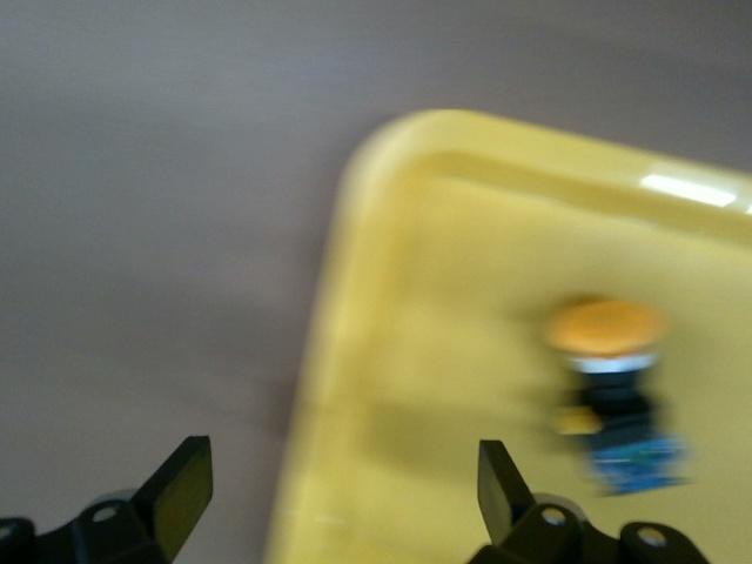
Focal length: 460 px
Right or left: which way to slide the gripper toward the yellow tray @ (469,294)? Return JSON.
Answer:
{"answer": "right"}
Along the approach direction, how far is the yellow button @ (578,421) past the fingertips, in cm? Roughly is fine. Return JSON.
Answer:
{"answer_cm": 4}
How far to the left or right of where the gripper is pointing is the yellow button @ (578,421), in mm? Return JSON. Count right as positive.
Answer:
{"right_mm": 101}
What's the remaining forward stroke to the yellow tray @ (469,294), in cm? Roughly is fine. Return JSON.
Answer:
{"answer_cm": 5}
